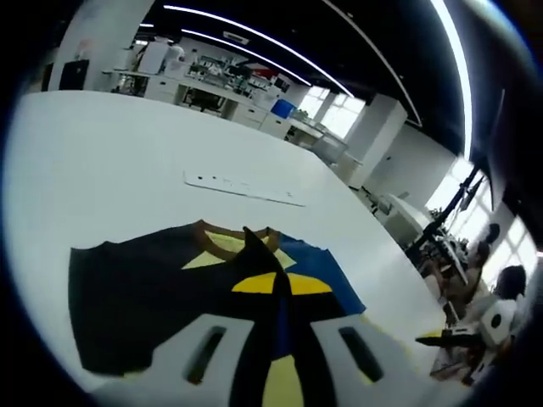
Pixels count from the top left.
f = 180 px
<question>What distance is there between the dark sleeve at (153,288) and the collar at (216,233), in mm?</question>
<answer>125 mm</answer>
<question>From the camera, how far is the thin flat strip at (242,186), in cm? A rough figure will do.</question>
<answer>39 cm</answer>
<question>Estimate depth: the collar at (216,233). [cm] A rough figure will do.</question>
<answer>25 cm</answer>
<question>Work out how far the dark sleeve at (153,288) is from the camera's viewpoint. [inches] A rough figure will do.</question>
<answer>5 in</answer>
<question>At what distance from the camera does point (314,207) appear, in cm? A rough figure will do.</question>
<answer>49 cm</answer>
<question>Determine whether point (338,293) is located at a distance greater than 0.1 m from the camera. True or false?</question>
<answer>true</answer>
